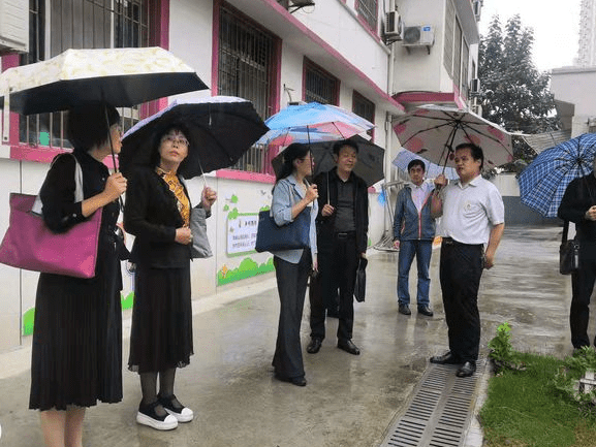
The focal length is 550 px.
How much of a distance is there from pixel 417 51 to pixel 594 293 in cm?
927

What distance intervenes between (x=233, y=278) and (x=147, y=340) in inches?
176

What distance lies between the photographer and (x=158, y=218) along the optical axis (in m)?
3.18

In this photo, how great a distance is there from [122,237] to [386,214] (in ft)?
40.8

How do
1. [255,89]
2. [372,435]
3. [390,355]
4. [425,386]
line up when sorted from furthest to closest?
[255,89] → [390,355] → [425,386] → [372,435]

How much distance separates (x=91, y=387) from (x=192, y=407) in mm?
1131

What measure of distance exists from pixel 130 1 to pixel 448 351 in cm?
474

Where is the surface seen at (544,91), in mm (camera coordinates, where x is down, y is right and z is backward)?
(-7790, 14541, -32717)

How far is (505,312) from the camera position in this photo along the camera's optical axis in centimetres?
699

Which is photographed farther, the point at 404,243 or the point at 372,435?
the point at 404,243

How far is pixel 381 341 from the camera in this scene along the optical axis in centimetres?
545

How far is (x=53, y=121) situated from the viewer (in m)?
4.96

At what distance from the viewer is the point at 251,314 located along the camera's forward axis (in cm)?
636

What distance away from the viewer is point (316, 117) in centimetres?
429

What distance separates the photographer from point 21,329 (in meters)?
4.57

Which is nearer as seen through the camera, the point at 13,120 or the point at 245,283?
the point at 13,120

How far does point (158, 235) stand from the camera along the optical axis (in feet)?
10.2

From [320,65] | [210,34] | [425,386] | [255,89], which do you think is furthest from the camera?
[320,65]

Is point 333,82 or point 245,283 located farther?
point 333,82

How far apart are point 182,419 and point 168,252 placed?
1048mm

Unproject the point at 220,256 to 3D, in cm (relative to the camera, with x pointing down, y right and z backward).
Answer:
(44, -102, -731)

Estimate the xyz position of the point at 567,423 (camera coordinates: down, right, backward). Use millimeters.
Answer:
(1278, 1718, -3545)

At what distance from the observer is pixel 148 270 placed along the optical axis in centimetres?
325
